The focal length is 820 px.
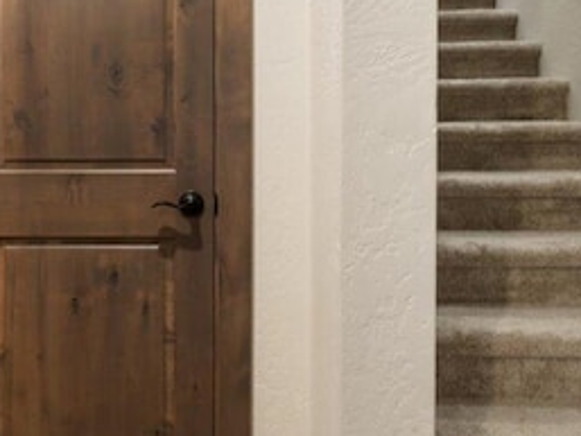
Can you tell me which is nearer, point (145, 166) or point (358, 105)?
point (358, 105)

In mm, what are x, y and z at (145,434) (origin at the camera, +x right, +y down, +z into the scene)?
(-404, 593, 2314)

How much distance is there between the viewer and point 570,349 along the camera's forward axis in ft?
7.42

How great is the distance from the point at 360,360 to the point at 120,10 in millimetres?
1215

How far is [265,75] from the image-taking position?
2.26m

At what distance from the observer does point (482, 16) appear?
3618mm

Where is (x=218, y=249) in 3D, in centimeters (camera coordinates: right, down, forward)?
(-20, 8, 228)

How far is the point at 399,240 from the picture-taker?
4.95ft

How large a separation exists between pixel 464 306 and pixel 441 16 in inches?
63.6

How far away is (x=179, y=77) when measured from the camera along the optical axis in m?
2.23

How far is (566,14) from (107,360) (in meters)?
2.18

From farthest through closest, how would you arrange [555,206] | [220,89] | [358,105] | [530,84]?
[530,84]
[555,206]
[220,89]
[358,105]

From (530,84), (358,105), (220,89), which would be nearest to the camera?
(358,105)

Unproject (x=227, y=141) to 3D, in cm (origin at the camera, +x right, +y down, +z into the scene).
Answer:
(-18, -21, 224)

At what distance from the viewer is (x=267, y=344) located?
2.33 m

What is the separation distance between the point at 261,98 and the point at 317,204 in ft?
1.24

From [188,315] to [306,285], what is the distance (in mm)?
337

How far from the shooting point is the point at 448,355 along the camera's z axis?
224cm

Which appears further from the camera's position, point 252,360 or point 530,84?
point 530,84

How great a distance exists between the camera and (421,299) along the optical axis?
5.02 ft

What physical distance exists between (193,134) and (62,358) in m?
0.72

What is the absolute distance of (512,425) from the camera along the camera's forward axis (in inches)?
83.7

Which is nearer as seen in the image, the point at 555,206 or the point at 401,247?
the point at 401,247
